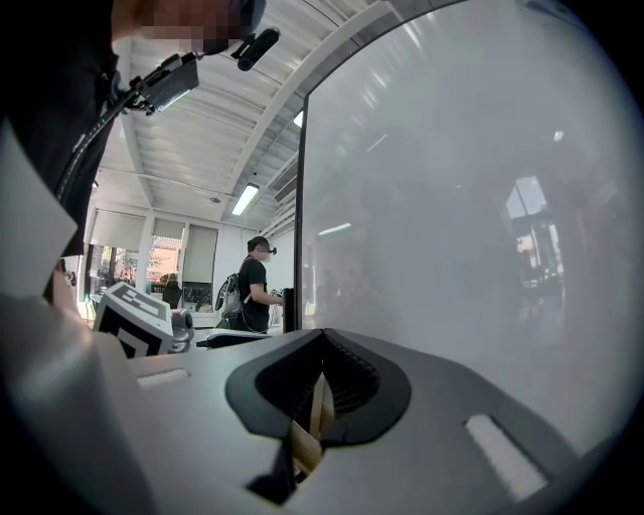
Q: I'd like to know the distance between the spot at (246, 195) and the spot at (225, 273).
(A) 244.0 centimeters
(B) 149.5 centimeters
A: (A) 244.0 centimeters
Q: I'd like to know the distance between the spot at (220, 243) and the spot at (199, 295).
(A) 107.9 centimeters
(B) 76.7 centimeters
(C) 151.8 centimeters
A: (C) 151.8 centimeters
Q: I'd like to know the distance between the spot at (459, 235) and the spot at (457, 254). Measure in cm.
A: 1.6 centimeters
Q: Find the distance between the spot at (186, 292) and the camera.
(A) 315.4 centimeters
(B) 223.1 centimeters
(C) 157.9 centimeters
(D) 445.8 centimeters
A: (A) 315.4 centimeters
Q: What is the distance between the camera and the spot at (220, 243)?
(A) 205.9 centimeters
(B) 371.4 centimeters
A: (B) 371.4 centimeters
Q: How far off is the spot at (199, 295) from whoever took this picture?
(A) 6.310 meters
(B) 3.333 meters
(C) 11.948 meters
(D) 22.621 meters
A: (B) 3.333 meters
